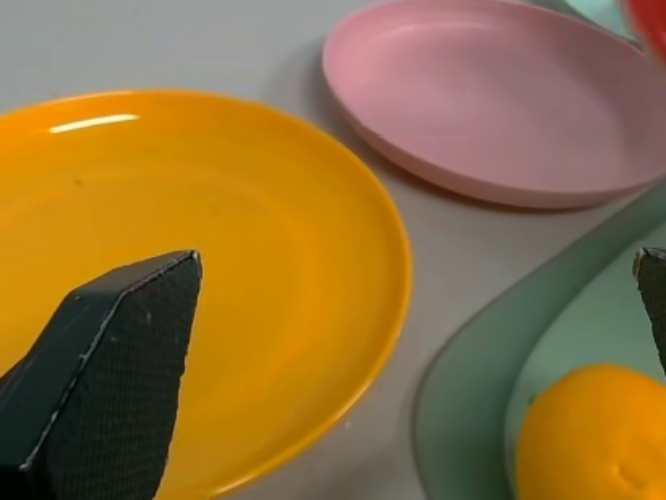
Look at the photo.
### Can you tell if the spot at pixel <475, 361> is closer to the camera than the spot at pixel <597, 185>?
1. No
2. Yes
2

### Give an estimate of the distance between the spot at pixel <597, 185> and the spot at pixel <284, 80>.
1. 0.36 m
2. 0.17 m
2

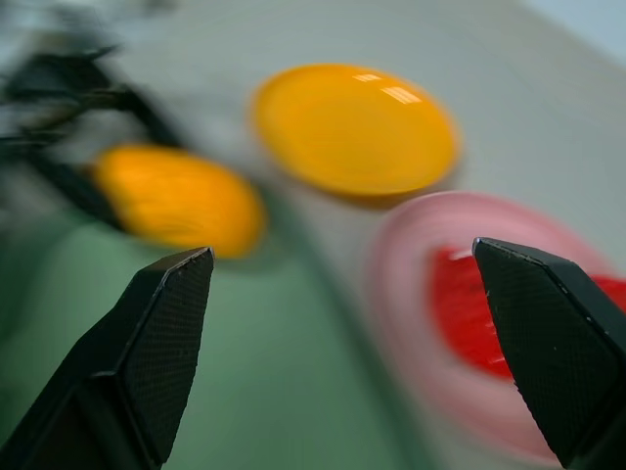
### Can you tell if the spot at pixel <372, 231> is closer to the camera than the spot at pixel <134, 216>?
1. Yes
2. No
2

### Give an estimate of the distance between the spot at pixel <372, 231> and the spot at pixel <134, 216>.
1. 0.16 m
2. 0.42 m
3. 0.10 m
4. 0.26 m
1

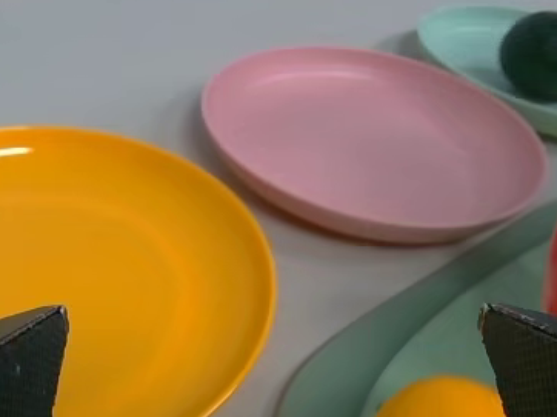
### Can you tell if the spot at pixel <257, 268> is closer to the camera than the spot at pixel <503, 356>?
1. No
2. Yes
1

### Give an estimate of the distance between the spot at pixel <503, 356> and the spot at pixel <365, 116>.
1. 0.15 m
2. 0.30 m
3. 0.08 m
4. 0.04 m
2

